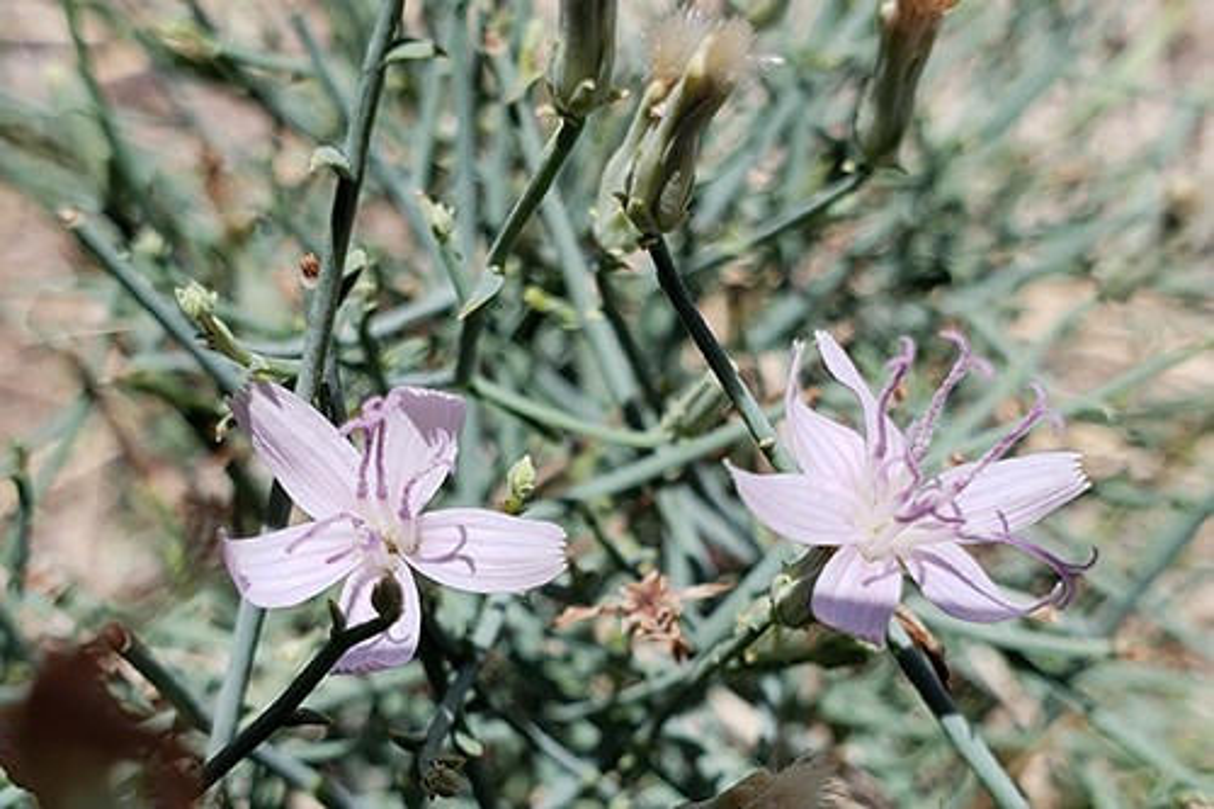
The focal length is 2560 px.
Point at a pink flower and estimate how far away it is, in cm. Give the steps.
Pixel: (906, 504)
Edges: (732, 470), (1086, 567)
Size in the image = sqrt((1086 - 732)^2 + (567 - 470)^2) = 367 px
Real size ≈ 2.5 cm
Depth = focal length * real size / size in the image = 2560 * 2.5 / 367 = 17.4 cm
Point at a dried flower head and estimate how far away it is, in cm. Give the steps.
Pixel: (649, 613)
Edges: (557, 618), (727, 589)
Size in the image = sqrt((727 - 557)^2 + (618 - 589)^2) = 172 px
Real size ≈ 1.3 cm
Depth = focal length * real size / size in the image = 2560 * 1.3 / 172 = 19.3 cm
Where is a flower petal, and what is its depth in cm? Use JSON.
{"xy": [489, 550], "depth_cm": 16.9}
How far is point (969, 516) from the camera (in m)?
0.175
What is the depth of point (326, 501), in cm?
17.2
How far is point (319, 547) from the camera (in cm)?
17.0
